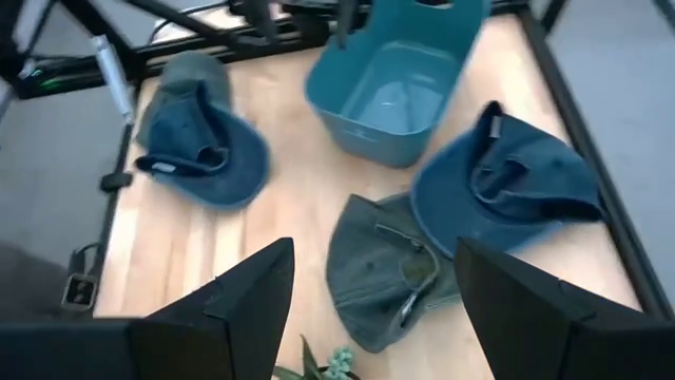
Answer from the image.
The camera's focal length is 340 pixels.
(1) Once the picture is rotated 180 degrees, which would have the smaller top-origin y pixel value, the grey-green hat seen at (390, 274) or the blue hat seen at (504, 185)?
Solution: the grey-green hat
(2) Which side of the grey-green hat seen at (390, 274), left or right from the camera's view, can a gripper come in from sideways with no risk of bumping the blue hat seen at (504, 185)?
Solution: left
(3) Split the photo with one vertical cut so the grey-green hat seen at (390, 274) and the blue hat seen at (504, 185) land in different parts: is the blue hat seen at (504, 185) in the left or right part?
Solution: right
